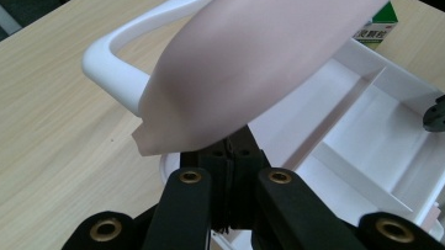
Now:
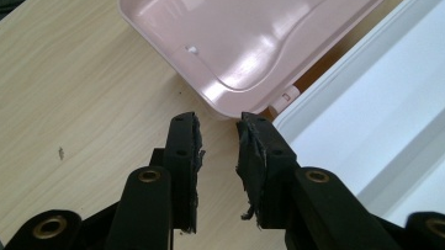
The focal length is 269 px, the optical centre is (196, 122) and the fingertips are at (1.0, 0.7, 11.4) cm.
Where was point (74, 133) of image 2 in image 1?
[2, 183]
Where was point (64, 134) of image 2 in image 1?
out of view
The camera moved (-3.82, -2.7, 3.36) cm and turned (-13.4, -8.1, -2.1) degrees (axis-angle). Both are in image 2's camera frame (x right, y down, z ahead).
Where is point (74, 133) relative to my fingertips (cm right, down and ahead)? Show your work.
Same point in image 1: (2, 183)
Lens distortion: small
With the camera's turn undone = (2, 183) rotated by (13.4, 8.1, 2.1) degrees = (57, 111)
Disparity in y = 111 − 133 = -22 px
Pixels from centre = 111 − 122 = -11 px
Depth = (focal length × move down − pixels from centre × move ahead) / disparity = (269 × (-2.7) − (-11) × 3.36) / (-22) = (-726.3 − (-36.96)) / (-22) = -689.34 / (-22) = 31.3 cm
Right of the camera = (x − centre x) × depth / focal length = (74 − 196) × 31.3 / 269 = -14.2 cm
Down from the camera = (y − centre y) × depth / focal length = (133 − 122) × 31.3 / 269 = 1.3 cm
Offset = (right, down, depth) − fingertips = (-14.2, 1.3, 31.3) − (1.0, 0.7, 11.4) = (-15.2, 0.6, 19.9) cm
Is that point where the fingertips would close? no
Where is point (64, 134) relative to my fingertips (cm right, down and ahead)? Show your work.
Same point in image 1: out of view, so can't triangulate
Estimated depth ≈ 32.1 cm
Right of the camera = (x − centre x) × depth / focal length = (64 − 196) × 32.1 / 269 = -15.8 cm
Down from the camera = (y − centre y) × depth / focal length = (134 − 122) × 32.1 / 269 = 1.4 cm
Offset = (right, down, depth) − fingertips = (-15.8, 1.4, 32.1) − (1.0, 0.7, 11.4) = (-16.8, 0.7, 20.7) cm
Is that point where the fingertips would close? no
